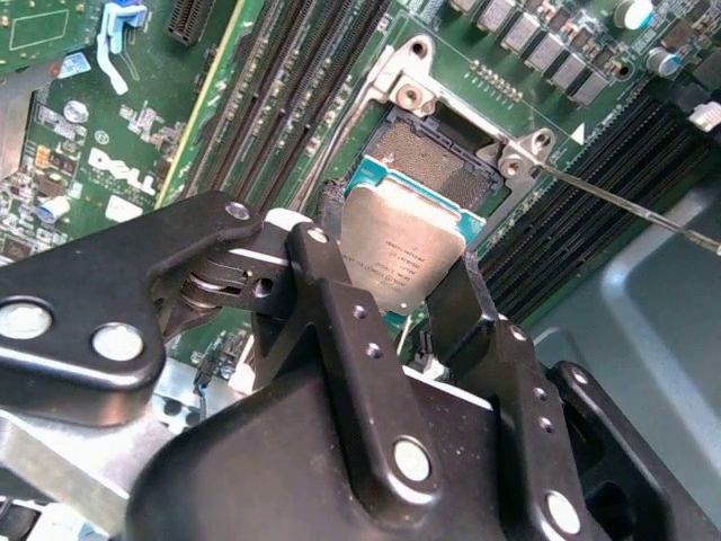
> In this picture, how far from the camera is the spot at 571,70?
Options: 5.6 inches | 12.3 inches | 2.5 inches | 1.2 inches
5.6 inches
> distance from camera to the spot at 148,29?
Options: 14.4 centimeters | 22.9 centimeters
14.4 centimeters
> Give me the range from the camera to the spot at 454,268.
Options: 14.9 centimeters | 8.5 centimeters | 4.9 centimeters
14.9 centimeters
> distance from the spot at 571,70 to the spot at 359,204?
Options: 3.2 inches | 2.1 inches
3.2 inches
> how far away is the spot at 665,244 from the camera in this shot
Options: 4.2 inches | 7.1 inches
7.1 inches
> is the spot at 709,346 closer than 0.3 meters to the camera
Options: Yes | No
Yes
